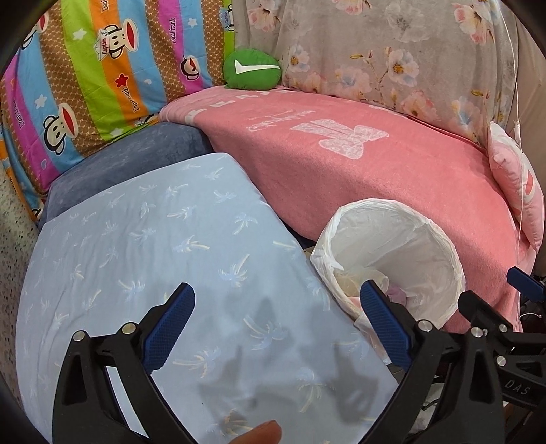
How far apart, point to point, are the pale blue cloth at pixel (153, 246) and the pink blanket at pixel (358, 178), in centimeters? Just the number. 39.2
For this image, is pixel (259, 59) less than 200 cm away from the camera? yep
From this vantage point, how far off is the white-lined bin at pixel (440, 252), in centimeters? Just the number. 28.9
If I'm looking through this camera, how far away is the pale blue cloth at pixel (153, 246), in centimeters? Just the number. 29.7
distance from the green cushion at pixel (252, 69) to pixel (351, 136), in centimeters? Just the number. 87.6
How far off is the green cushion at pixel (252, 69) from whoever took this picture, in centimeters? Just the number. 97.6
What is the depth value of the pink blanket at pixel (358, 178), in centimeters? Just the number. 38.5
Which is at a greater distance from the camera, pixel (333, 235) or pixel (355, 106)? pixel (355, 106)
